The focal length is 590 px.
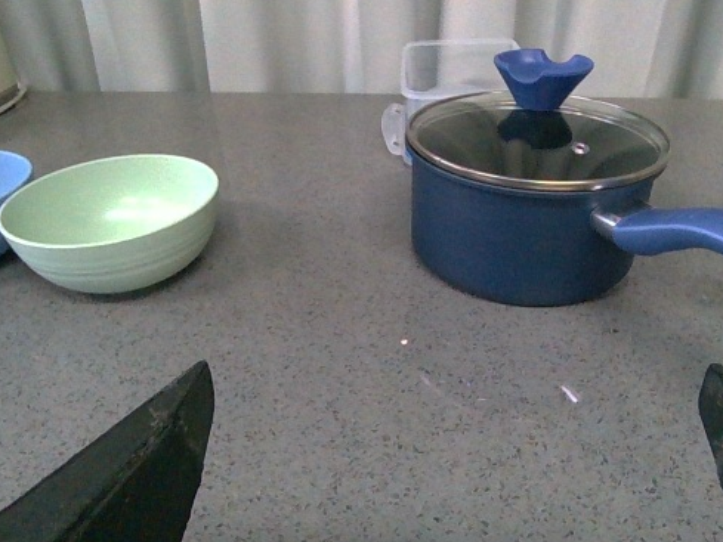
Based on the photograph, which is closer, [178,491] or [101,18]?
[178,491]

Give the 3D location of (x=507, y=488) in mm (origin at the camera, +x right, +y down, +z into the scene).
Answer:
(66, 97, 263)

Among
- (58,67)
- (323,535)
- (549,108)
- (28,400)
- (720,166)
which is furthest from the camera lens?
(58,67)

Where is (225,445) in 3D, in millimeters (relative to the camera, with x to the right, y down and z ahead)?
(-65, 84, 291)

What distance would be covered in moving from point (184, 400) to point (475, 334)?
0.28 meters

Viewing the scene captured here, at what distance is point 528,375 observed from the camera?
32.3cm

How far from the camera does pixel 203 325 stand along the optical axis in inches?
14.60

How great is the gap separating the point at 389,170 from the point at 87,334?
0.31 meters

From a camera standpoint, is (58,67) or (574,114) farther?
(58,67)

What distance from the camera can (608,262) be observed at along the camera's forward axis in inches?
14.06

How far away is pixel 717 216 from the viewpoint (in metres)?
0.27

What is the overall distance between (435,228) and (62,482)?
0.33 metres

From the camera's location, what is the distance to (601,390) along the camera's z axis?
31.1 cm

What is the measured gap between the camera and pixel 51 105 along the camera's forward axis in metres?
0.77

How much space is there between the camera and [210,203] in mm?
391

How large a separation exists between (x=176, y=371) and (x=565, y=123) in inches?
11.17

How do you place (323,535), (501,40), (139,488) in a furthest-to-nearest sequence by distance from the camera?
(501,40) → (323,535) → (139,488)

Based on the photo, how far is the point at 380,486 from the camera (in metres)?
0.27

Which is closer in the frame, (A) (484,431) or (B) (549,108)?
(A) (484,431)

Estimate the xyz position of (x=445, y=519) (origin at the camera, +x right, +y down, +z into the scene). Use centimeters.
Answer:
(3.6, 10.6, 25.3)

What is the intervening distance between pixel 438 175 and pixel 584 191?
0.283 ft

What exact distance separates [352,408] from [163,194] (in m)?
0.25

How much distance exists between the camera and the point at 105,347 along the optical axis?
1.172ft
